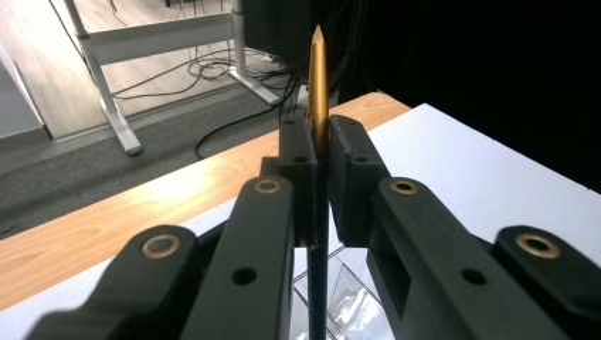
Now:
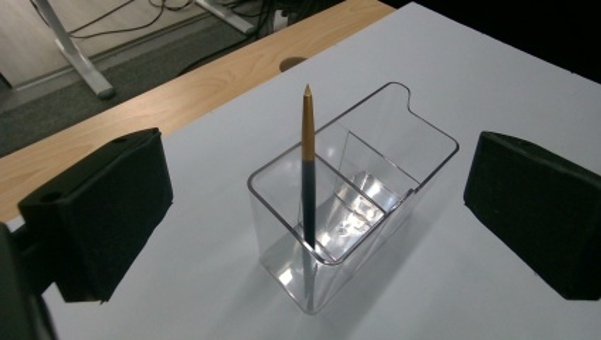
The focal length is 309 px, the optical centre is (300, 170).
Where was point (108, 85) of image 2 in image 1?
[137, 143]
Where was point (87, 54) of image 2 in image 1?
[124, 113]
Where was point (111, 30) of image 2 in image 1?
[150, 93]
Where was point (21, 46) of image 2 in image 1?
[71, 102]
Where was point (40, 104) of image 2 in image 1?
[73, 155]
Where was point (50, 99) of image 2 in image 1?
[83, 152]
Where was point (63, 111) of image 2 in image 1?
[92, 164]
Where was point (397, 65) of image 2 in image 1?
[406, 169]
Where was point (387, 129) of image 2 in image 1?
hidden
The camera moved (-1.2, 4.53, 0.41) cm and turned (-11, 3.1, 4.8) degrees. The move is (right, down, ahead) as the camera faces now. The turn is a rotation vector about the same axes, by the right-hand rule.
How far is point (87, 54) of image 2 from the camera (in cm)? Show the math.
In image 1: (124, 113)
Lens distortion: small
With the camera's turn undone = (124, 113) rotated by (11, -3.1, -4.8) degrees = (84, 63)
Disparity in y = 63 - 54 = 9 px, too small to triangulate
Depth ≈ 141.0 cm
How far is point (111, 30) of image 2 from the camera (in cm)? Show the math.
In image 1: (150, 93)
Lens distortion: small
With the camera's turn undone = (150, 93) rotated by (11, -3.1, -4.8) degrees = (108, 38)
Disparity in y = 38 - 30 = 8 px, too small to triangulate
Depth ≈ 153.5 cm
